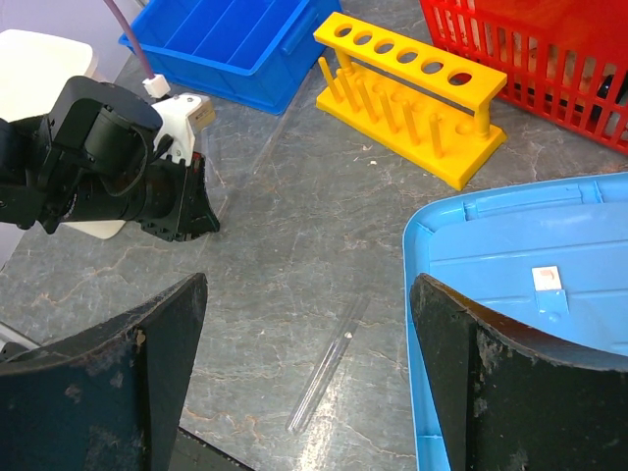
The arm's lateral step to align the jaws with the yellow test-tube rack @ column 447, row 141 is 152 mm right.
The forward offset of the yellow test-tube rack @ column 447, row 141 from the gripper's fingertips along the gripper's axis is 260 mm.
